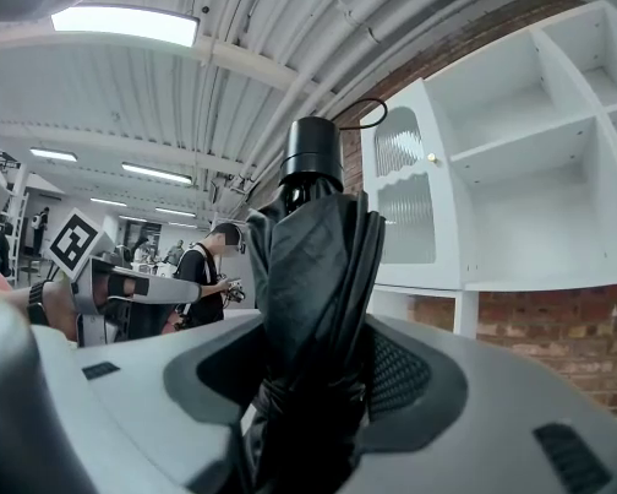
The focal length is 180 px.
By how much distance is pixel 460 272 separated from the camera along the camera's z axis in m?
0.337

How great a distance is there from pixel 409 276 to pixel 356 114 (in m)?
1.218

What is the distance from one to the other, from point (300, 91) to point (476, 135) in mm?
1159

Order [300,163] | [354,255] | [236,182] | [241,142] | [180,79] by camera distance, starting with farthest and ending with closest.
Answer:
[236,182] → [241,142] → [180,79] → [300,163] → [354,255]

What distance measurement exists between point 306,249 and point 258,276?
0.032m

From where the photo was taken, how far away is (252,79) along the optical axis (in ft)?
4.123

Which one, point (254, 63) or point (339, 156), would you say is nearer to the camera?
point (339, 156)

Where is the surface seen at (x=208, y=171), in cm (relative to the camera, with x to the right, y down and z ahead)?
(-189.4, -138.5, 304.9)

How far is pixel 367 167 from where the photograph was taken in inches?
23.55

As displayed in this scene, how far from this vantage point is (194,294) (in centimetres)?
20.1

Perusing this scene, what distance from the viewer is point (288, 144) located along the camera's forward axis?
114mm

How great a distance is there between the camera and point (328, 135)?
11.0cm

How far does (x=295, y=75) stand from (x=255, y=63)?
355 millimetres

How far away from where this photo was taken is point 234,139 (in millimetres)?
2185

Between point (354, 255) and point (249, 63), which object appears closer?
point (354, 255)

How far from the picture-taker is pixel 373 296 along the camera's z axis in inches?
22.50

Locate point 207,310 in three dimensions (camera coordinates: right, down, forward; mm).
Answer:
(-671, 435, 1137)

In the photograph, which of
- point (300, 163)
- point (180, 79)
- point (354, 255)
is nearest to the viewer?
point (354, 255)

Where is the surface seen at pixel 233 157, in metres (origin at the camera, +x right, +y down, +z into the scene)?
(-1.237, -1.421, 2.656)

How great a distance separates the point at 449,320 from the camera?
58.0 cm

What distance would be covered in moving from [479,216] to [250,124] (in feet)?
7.746

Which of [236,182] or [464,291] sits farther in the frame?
[236,182]

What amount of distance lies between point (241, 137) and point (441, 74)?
243.8 cm
